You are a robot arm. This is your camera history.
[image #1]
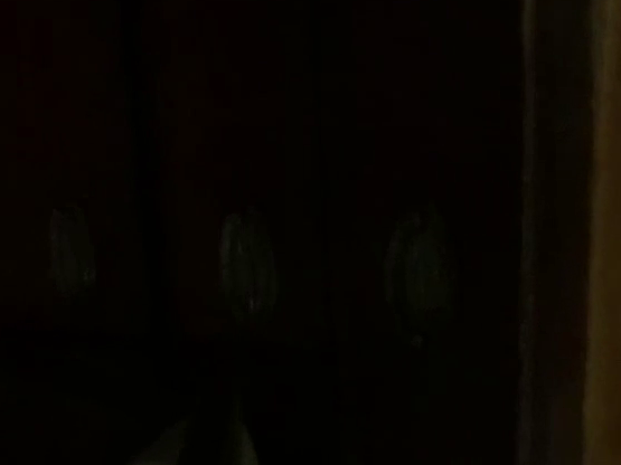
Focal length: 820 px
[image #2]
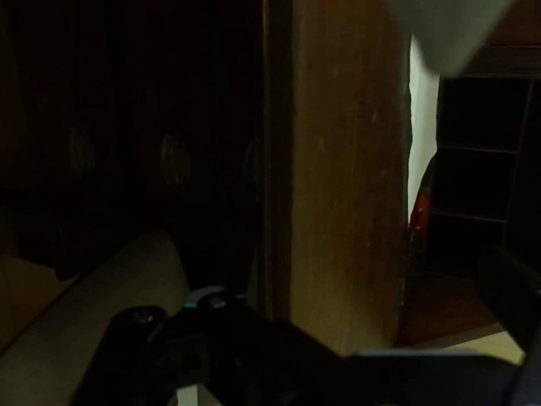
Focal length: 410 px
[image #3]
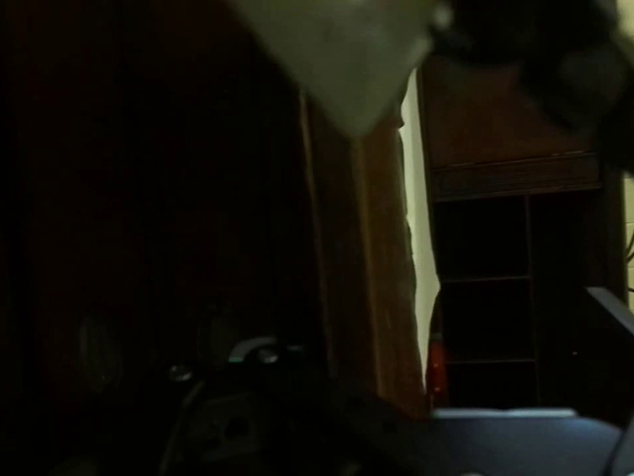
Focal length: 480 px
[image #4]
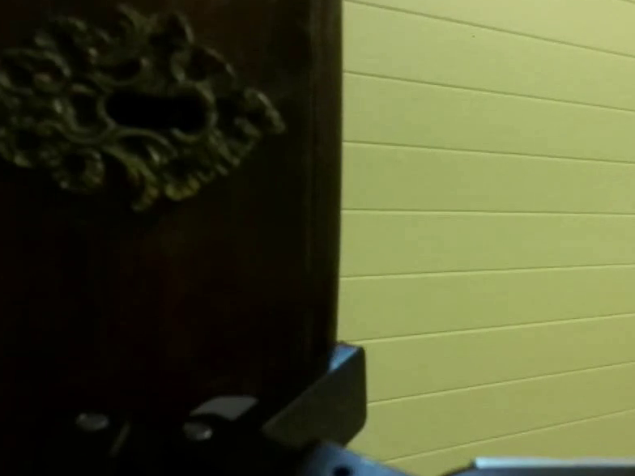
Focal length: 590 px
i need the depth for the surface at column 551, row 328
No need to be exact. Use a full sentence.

The camera is separated from the surface at column 551, row 328 by 84 cm.

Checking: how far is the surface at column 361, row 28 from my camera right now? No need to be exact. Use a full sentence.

Along the camera's viewing axis, the surface at column 361, row 28 is 69 cm out.

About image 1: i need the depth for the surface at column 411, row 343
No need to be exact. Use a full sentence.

Measured from the camera, the surface at column 411, row 343 is 55 cm away.

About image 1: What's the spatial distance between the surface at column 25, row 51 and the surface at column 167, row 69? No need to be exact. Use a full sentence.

The direct distance between the surface at column 25, row 51 and the surface at column 167, row 69 works out to 15 cm.

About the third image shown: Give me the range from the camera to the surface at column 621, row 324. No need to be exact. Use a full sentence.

The estimated depth of the surface at column 621, row 324 from the camera is 13 cm.

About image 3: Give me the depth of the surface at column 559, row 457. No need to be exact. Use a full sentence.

The surface at column 559, row 457 appears at a camera distance of 8 cm.

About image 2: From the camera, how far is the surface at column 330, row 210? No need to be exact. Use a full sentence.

The camera's distance to the surface at column 330, row 210 comes out to 25 cm.

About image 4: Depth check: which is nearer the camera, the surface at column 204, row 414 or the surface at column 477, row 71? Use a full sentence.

Of the surface at column 204, row 414 and the surface at column 477, row 71, the one in front from the camera's view is the surface at column 204, row 414.

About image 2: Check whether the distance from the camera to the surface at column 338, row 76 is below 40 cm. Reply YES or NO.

YES.

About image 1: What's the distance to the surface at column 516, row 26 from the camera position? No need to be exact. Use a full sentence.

Along the camera's viewing axis, the surface at column 516, row 26 is 17 cm out.

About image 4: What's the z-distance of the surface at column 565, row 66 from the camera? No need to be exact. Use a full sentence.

From where the picture was taken, the surface at column 565, row 66 is about 82 cm away.

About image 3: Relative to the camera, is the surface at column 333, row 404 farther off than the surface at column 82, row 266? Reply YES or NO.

NO.

